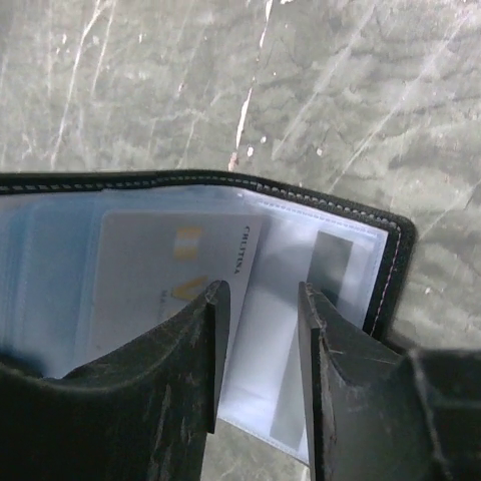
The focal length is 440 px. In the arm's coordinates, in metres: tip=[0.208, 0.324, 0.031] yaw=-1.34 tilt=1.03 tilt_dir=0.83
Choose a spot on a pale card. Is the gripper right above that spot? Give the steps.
Pale card: at (158, 266)
Where the gripper would land: (307, 283)
Gap right in the image ≈ -0.016 m
Gap up in the image ≈ 0.010 m
Image right, in the arm's axes = (cos(yaw), sin(yaw)) = (cos(-1.34), sin(-1.34)) = (0.229, -0.973)
Image up, in the arm's axes = (-sin(yaw), cos(yaw)) = (0.973, 0.229)
Move = gap right * image right + gap up * image up = -0.016 * (0.229, -0.973) + 0.010 * (0.973, 0.229) = (0.006, 0.018) m
Target = tip + move = (0.208, 0.324) + (0.006, 0.018) = (0.214, 0.342) m
Distance to move = sqrt(0.006^2 + 0.018^2) = 0.019 m
Lined up (within 0.02 m)? 0.019 < 0.02, so yes
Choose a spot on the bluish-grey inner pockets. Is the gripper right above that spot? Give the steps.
Bluish-grey inner pockets: at (28, 271)
Where the gripper would land: (307, 283)
Gap right in the image ≈ -0.018 m
Gap up in the image ≈ 0.012 m
Image right, in the arm's axes = (cos(yaw), sin(yaw)) = (cos(-1.34), sin(-1.34)) = (0.229, -0.973)
Image up, in the arm's axes = (-sin(yaw), cos(yaw)) = (0.973, 0.229)
Move = gap right * image right + gap up * image up = -0.018 * (0.229, -0.973) + 0.012 * (0.973, 0.229) = (0.008, 0.020) m
Target = tip + move = (0.208, 0.324) + (0.008, 0.020) = (0.216, 0.344) m
Distance to move = sqrt(0.008^2 + 0.020^2) = 0.022 m
Lined up (within 0.02 m)? 0.022 >= 0.02, so no
